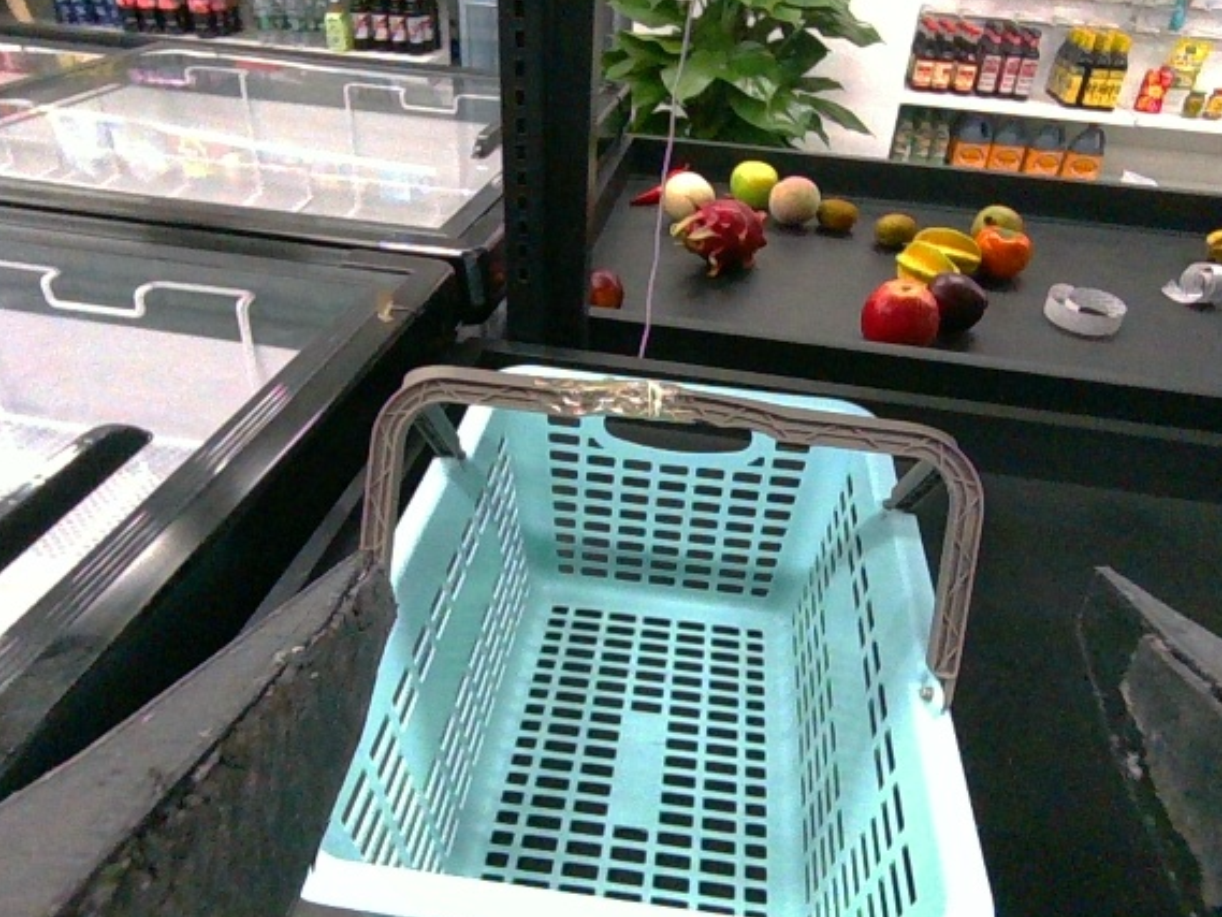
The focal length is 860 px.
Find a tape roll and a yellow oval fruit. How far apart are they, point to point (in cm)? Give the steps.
Tape roll: at (1083, 310), depth: about 123.5 cm
Yellow oval fruit: at (920, 260), depth: about 127.6 cm
Difference across the image: about 23.8 cm
Depth difference = 127.6 - 123.5 = 4.1 cm
Distance = sqrt(difference across the image^2 + depth difference^2) = sqrt(23.8^2 + 4.1^2) = 24.2 cm
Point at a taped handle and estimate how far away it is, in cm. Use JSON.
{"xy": [439, 385], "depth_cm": 40.6}
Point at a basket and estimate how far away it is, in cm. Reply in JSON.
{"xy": [662, 692], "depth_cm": 63.8}
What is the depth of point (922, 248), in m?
1.276
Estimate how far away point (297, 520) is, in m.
0.629
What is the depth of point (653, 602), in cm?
71.2
